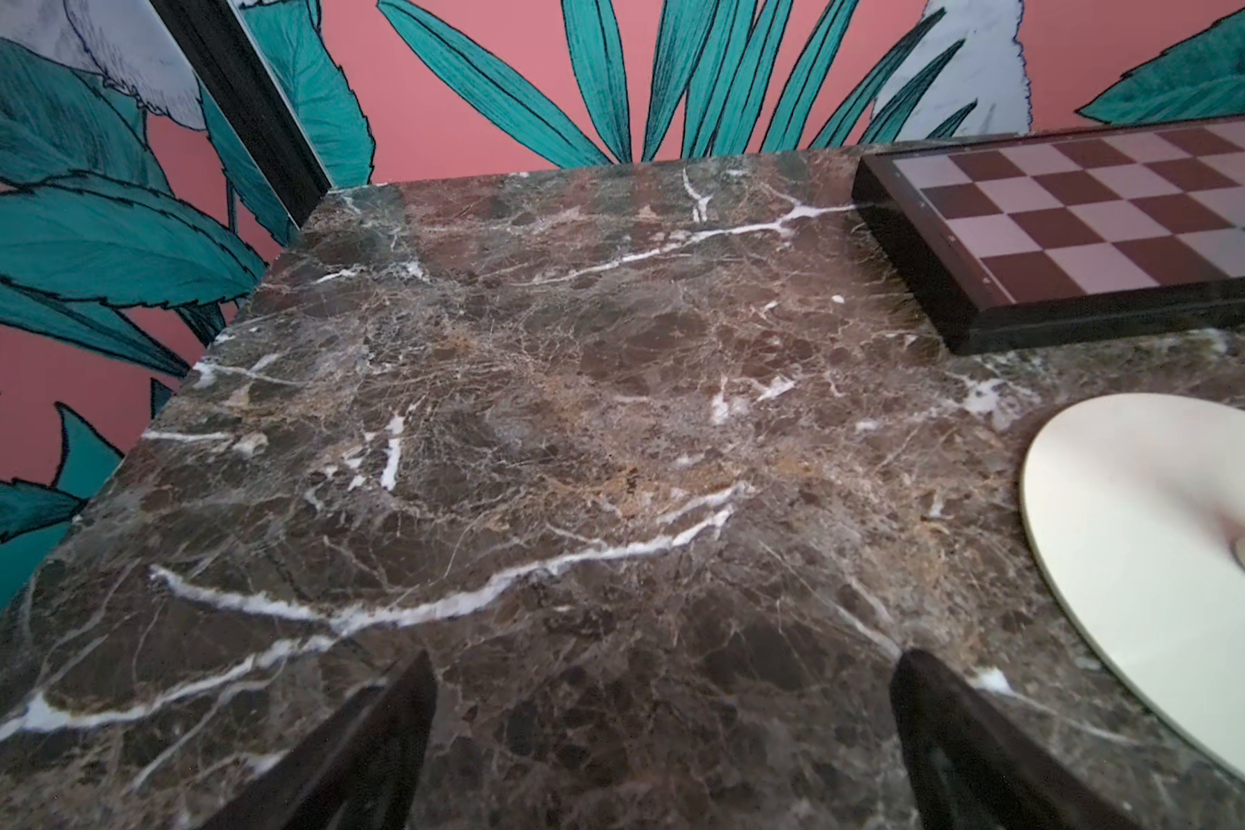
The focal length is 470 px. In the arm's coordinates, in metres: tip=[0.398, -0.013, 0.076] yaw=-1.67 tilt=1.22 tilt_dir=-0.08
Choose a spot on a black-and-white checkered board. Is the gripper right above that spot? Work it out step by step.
Black-and-white checkered board: pixel (1128, 218)
Where the gripper would land: (671, 733)
Error right in the image ~ 0.237 m
Error up in the image ~ 0.195 m
Image right, in the arm's axes = (cos(yaw), sin(yaw)) = (cos(-1.67), sin(-1.67)) = (-0.099, -0.995)
Image up, in the arm's axes = (-sin(yaw), cos(yaw)) = (0.995, -0.099)
Move = error right * image right + error up * image up = 0.237 * (-0.099, -0.995) + 0.195 * (0.995, -0.099) = (0.171, -0.255) m
Target = tip + move = (0.398, -0.013) + (0.171, -0.255) = (0.569, -0.268) m
Length of the move = sqrt(0.171**2 + (-0.255)**2) = 0.307 m
Lined up (within 0.02 m)? 0.307 >= 0.02, so no
